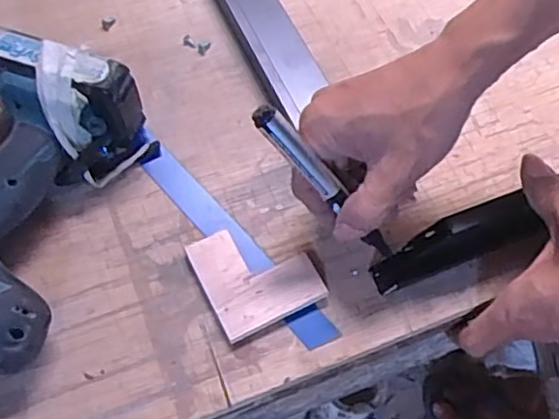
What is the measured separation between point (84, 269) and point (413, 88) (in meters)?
0.24

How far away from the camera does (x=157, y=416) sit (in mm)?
383

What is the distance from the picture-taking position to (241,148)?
48.1 cm

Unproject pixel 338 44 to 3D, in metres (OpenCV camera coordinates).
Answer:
(0.050, -0.138, 0.537)

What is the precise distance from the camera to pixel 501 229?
42.6cm

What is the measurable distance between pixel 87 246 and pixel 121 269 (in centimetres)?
3.0

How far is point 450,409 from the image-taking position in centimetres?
113.7

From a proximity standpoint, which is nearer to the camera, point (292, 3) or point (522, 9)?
point (522, 9)

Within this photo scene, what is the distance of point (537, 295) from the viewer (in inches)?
15.16

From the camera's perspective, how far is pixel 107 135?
436 millimetres

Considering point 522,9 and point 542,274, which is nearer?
point 522,9

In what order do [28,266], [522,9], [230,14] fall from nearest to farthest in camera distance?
[522,9] → [28,266] → [230,14]

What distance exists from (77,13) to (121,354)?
30.1 cm

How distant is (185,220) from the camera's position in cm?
44.8

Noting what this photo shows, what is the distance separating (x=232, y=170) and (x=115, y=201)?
0.285 feet

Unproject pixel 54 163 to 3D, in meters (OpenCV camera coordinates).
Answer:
(-0.147, -0.030, 0.417)

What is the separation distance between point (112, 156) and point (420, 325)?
0.25 m

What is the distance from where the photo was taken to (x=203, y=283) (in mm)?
419

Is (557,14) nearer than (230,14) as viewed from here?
Yes

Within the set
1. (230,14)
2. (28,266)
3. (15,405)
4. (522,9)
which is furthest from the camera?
(230,14)

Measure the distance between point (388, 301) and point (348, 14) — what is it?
0.862ft

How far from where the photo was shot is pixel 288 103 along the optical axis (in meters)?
0.48

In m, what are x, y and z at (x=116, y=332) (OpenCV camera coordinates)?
(-0.104, 0.078, 0.408)
